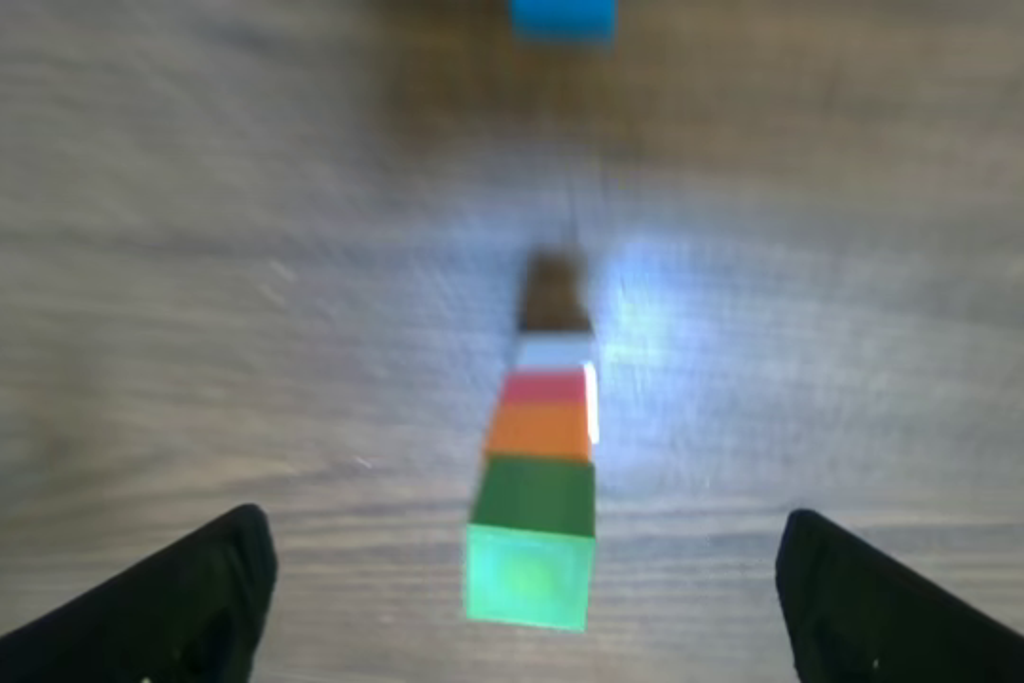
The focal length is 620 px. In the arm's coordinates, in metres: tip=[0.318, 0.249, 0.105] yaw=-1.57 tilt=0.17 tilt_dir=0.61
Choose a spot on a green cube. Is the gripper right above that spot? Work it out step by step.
Green cube: at (531, 572)
Going straight down, the gripper lands at: (565, 312)
Error right in the image ≈ -0.001 m
Error up in the image ≈ -0.026 m
Image right, in the arm's axes = (cos(yaw), sin(yaw)) = (cos(-1.57), sin(-1.57)) = (0.001, -1.000)
Image up, in the arm's axes = (-sin(yaw), cos(yaw)) = (1.000, 0.001)
Move = error right × image right + error up × image up = -0.001 × (0.001, -1.000) + (-0.026) × (1.000, 0.001) = (-0.026, 0.001) m
Goal = tip + move = (0.318, 0.249) + (-0.026, 0.001) = (0.292, 0.250) m
Distance to move = √((-0.026)² + 0.001²) = 0.026 m
Lined up (within 0.02 m)? 0.026 ≥ 0.02, so no
